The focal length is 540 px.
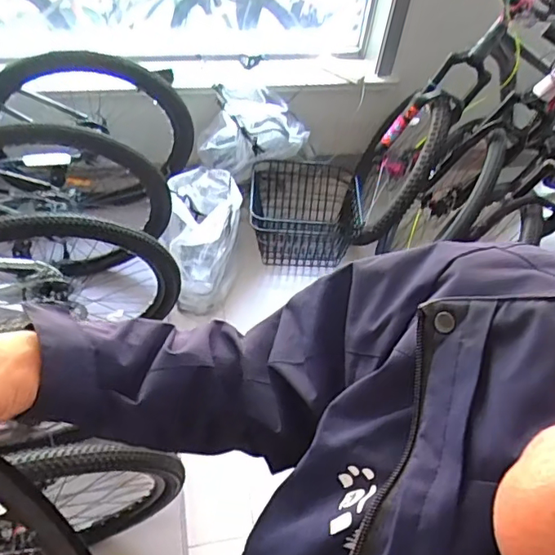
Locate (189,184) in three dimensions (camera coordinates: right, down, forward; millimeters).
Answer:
(-270, -285, 1667)

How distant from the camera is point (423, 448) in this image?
26.5cm

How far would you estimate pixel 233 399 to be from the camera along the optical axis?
1.474 ft

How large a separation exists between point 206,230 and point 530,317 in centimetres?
134.9

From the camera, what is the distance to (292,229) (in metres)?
1.743

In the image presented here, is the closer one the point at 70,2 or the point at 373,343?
the point at 373,343

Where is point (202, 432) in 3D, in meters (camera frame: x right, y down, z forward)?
(-0.063, 0.131, 0.455)

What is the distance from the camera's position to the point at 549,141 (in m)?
1.783

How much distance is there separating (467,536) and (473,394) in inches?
2.42

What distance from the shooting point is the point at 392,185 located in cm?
186.7

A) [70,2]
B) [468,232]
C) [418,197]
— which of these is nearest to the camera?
[468,232]

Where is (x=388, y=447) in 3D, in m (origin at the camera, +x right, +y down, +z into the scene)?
(0.062, 0.094, 0.300)

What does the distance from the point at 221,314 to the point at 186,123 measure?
65.9 centimetres

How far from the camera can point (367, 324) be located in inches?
13.86

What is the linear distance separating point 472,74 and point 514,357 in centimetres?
147.1

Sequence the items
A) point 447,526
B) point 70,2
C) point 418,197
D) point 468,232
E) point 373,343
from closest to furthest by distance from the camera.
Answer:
point 447,526 → point 373,343 → point 468,232 → point 418,197 → point 70,2

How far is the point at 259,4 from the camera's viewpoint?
1.924 meters

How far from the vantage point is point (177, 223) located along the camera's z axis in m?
1.723

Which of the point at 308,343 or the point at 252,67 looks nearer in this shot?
the point at 308,343

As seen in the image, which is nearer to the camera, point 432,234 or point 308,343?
point 308,343

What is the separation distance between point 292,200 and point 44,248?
840 mm

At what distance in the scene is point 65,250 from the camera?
172.9 centimetres

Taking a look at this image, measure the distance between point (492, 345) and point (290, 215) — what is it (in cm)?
173.3
